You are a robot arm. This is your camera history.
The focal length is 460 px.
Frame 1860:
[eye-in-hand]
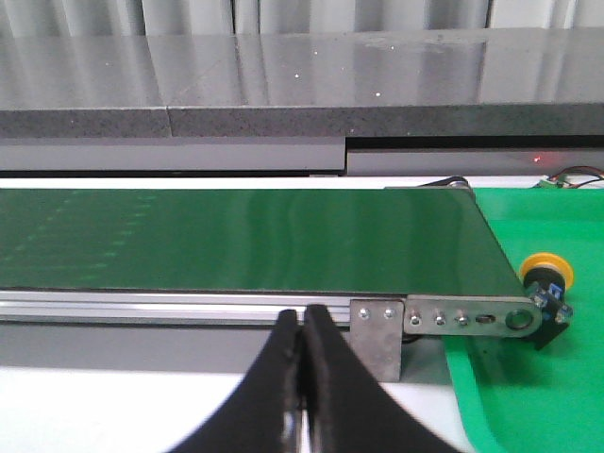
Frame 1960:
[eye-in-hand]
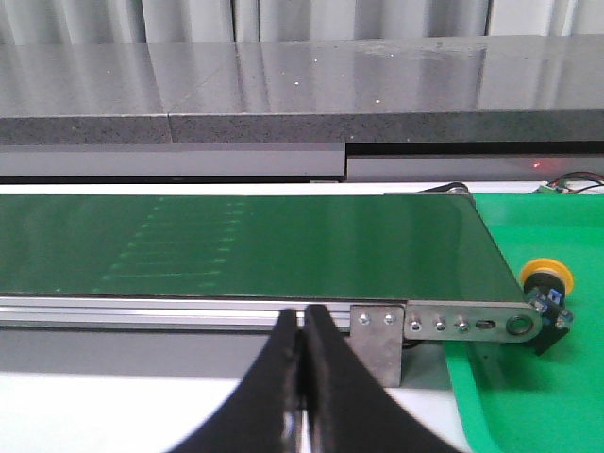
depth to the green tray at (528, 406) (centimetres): 29.7
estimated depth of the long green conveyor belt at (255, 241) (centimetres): 36.0
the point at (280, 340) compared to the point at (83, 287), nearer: point at (280, 340)
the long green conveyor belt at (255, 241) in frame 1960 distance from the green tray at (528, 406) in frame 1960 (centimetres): 21.5
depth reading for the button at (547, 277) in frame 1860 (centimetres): 35.2
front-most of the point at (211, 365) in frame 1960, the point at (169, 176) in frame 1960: point at (211, 365) in frame 1960
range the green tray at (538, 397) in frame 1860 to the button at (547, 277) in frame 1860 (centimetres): 9.3
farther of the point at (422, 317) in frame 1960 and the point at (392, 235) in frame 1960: point at (392, 235) in frame 1960
